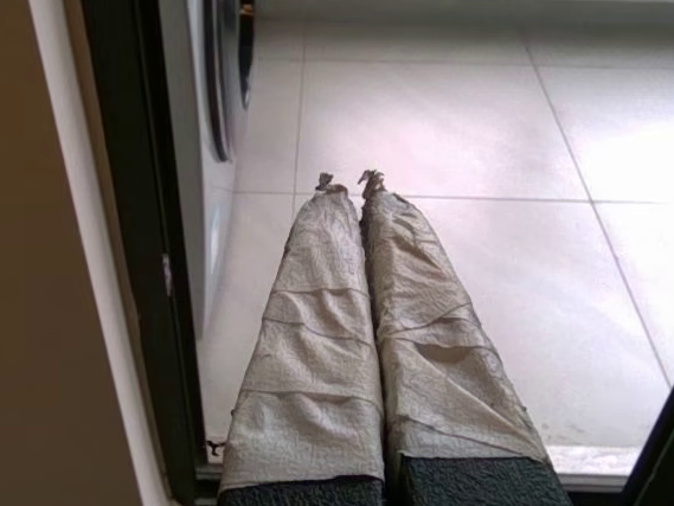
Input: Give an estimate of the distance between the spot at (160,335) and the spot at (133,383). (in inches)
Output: 2.3 in.
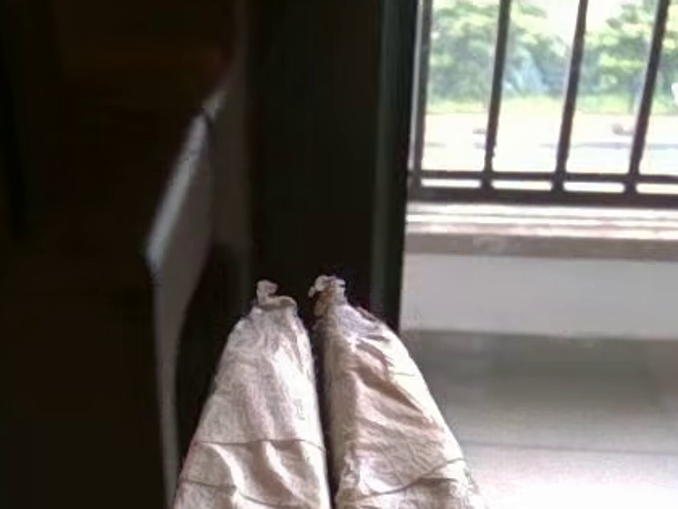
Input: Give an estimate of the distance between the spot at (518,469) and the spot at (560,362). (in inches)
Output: 13.9 in.
